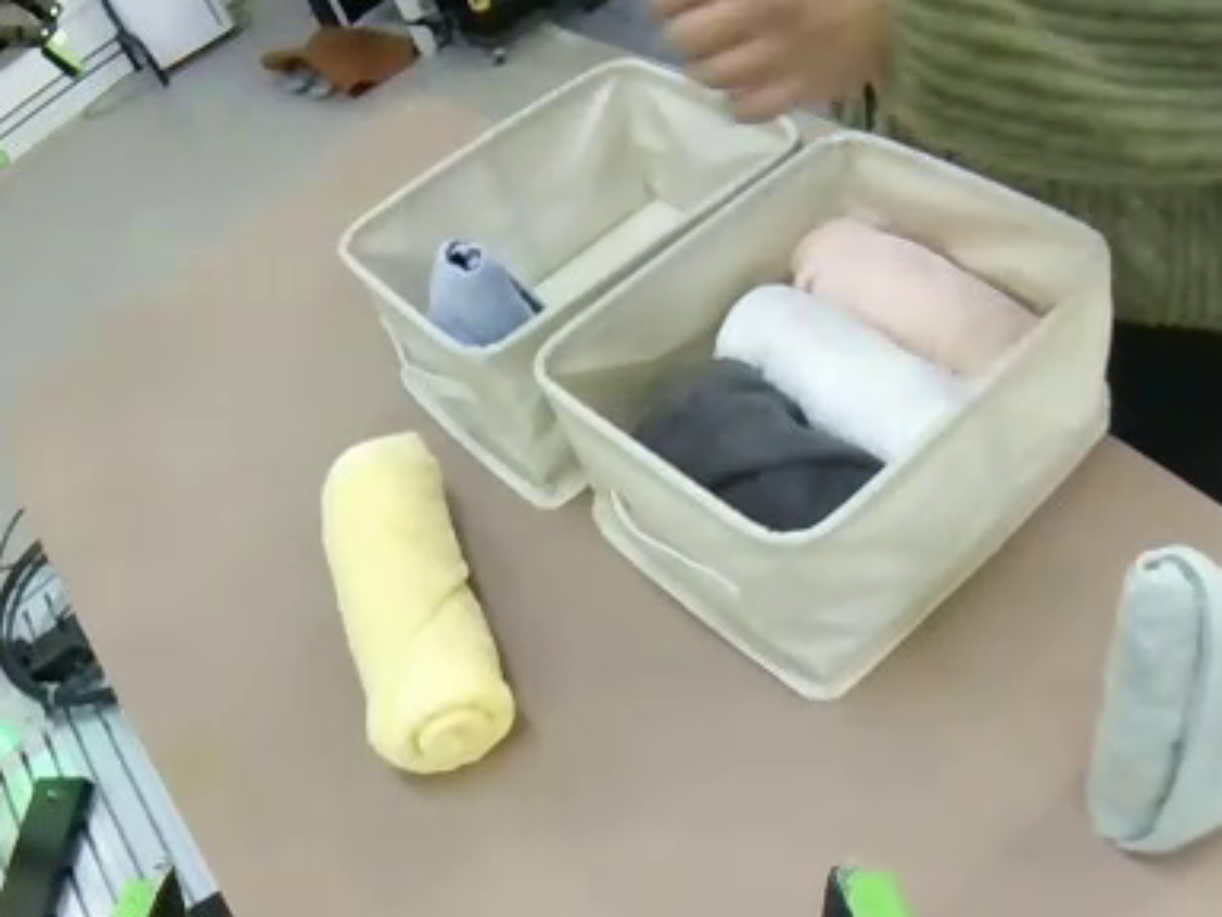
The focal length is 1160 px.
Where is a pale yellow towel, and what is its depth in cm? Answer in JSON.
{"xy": [440, 705], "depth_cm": 62.6}
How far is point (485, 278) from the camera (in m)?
0.65
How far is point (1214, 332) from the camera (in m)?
0.66
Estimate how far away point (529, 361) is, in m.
0.68
